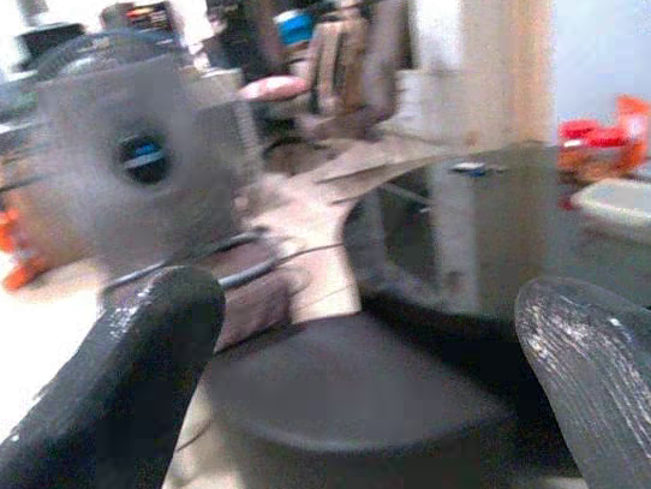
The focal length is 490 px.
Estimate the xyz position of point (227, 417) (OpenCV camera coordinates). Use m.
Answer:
(-0.167, 0.296, 0.833)

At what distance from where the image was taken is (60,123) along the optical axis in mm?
894

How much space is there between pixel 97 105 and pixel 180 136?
155 mm

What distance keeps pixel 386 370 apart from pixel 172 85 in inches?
25.97

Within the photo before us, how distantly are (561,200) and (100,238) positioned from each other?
97.7 centimetres

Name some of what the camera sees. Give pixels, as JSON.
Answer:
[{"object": "black stool", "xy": [351, 421]}]

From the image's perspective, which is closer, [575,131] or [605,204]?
[605,204]

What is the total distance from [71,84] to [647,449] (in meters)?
1.015

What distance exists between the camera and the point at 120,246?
1.036 m

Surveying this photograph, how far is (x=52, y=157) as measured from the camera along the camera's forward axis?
911 mm

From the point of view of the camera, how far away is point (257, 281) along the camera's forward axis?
39.20 inches

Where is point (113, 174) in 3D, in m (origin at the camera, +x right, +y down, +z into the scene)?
(-0.391, -0.129, 0.900)

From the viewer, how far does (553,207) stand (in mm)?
1014

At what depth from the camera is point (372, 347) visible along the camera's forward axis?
2.922ft

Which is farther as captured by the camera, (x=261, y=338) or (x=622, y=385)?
(x=261, y=338)

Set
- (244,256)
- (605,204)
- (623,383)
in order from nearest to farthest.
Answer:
(623,383), (605,204), (244,256)

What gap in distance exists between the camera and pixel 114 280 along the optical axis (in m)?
1.099

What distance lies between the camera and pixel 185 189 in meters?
0.976
